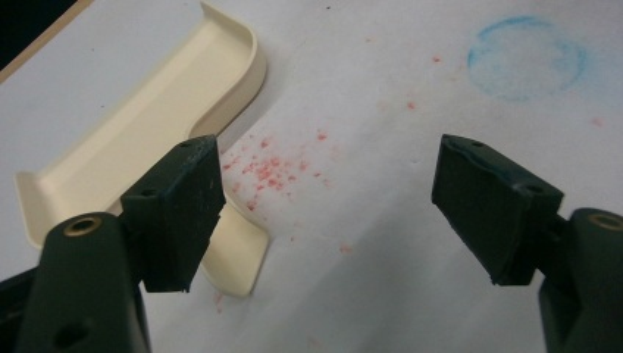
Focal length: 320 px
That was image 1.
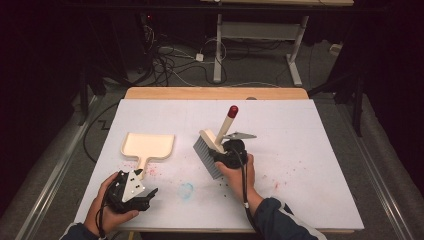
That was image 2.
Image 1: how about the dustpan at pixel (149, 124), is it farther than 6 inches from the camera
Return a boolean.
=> true
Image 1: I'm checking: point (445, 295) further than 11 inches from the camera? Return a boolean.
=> false
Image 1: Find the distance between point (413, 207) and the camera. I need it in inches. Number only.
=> 5.2
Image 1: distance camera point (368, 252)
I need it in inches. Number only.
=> 5.2
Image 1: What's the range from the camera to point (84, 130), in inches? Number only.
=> 9.3
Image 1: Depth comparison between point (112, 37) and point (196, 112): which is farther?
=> point (112, 37)
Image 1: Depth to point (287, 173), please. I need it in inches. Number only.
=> 6.3
